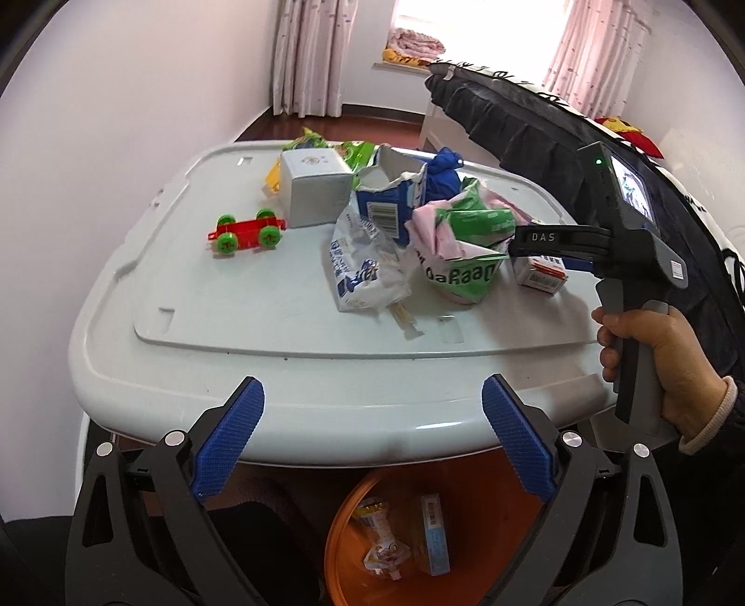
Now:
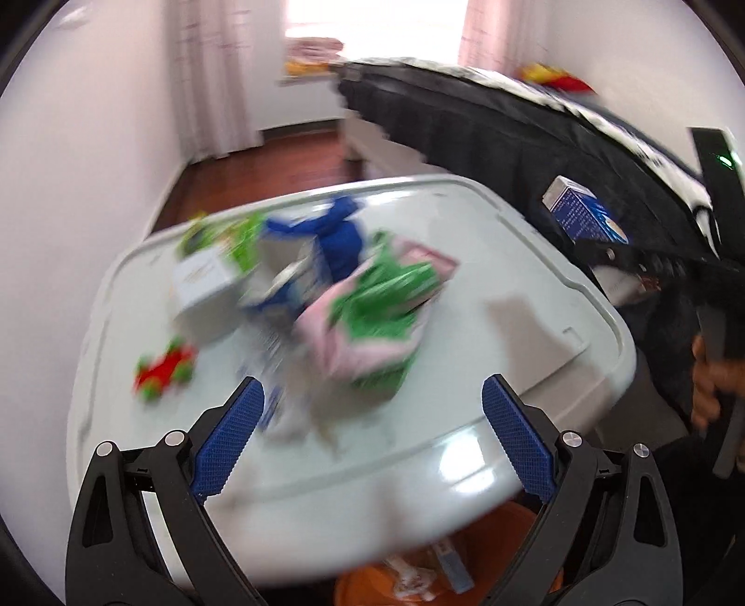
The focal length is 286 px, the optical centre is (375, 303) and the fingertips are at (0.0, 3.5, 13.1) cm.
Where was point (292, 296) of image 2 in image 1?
[401, 199]
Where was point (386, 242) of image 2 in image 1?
[475, 184]
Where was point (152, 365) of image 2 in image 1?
[237, 223]
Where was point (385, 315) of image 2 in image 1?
[472, 235]
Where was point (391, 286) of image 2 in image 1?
[481, 214]
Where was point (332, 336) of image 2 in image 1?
[439, 230]
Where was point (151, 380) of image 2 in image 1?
[230, 235]
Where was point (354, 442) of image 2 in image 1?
[428, 328]
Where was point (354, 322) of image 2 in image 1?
[454, 229]
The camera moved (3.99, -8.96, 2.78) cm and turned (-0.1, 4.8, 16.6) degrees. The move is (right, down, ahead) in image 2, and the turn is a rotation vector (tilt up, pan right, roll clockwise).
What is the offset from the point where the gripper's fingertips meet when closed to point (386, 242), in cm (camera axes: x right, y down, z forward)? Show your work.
Same point in image 1: (475, 184)
Lens distortion: too large to triangulate
Depth by eye ~ 25.1 cm
Right of the camera ~ 1.0 cm
Down from the camera ~ -5.5 cm
From the fingertips = (right, down, depth) - fingertips = (1.0, -5.5, 25.1) - (0.0, 3.5, 13.1) = (1.0, -9.0, 12.0) cm
If I closed now, would that point be between the fingertips? no
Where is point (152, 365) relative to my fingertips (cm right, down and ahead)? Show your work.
Same point in image 1: (237, 223)
Lens distortion: too large to triangulate
Depth by eye ~ 19.7 cm
Right of the camera ~ -20.2 cm
Down from the camera ~ 5.6 cm
From the fingertips = (right, down, depth) - fingertips = (-20.2, 5.6, 19.7) - (0.0, 3.5, 13.1) = (-20.2, 2.1, 6.6) cm
If I closed now, would that point be between the fingertips? no
